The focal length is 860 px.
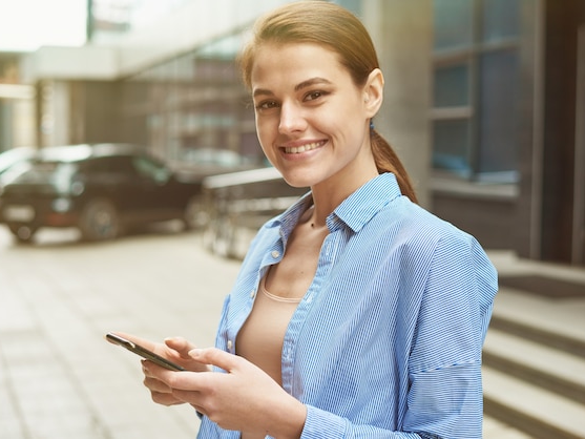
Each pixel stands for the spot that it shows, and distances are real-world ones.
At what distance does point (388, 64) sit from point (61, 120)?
28.2 metres

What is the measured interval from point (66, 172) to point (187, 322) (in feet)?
23.3

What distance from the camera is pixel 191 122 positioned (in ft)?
70.1

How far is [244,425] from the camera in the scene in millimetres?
1280

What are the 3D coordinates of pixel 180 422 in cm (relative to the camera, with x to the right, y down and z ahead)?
(-68, 122, 520)

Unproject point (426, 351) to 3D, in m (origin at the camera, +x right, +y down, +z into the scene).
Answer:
(0.21, 0.20, 1.33)

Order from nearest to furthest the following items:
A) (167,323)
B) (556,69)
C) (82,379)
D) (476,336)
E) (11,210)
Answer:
(476,336) → (82,379) → (167,323) → (556,69) → (11,210)

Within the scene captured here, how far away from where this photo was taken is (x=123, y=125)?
30048 millimetres

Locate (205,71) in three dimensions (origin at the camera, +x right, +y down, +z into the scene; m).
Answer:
(-2.06, -3.48, 20.39)

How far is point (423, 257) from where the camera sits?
4.43 ft

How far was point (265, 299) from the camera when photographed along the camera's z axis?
158 cm

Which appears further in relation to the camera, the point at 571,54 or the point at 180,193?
the point at 180,193

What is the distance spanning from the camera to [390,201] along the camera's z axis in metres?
1.51

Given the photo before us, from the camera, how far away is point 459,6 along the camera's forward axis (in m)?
11.6

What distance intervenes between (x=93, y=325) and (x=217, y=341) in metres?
6.71

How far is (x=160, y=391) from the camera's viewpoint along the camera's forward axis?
1.53m

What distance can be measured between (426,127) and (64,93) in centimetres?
2801

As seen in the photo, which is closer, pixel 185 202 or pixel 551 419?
pixel 551 419

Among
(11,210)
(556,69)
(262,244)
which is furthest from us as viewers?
(11,210)

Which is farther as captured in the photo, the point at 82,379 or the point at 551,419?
the point at 82,379

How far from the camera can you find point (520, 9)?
33.8 ft

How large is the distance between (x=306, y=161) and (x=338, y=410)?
1.40 ft

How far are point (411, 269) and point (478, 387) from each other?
0.21m
